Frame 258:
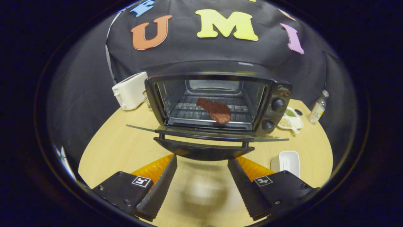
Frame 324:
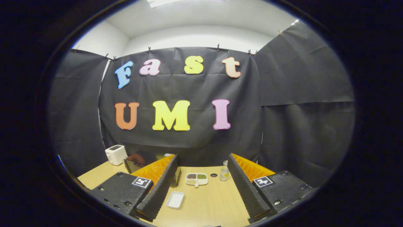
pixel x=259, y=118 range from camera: 86.8cm
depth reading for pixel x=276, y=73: 62.8cm
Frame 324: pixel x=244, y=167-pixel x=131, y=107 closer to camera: pixel x=244, y=167
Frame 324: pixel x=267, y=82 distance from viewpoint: 76.3cm
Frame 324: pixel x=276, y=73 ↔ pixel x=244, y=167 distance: 90.8cm
